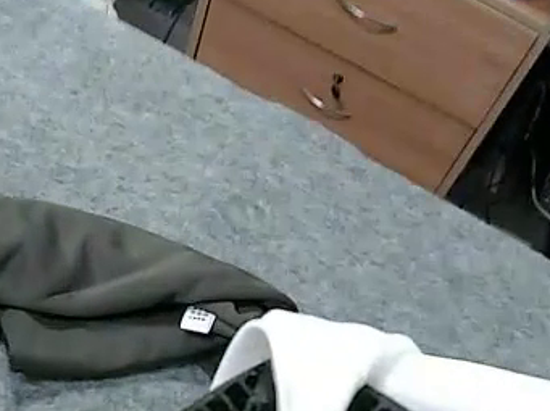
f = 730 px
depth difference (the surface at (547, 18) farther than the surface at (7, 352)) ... 74.5 cm
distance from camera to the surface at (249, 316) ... 35.5 cm
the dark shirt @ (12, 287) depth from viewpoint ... 34.3 cm
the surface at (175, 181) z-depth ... 44.3 cm
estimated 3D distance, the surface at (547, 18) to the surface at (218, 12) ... 52.0 cm
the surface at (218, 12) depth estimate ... 124.0 cm
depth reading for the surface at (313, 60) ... 124.6 cm
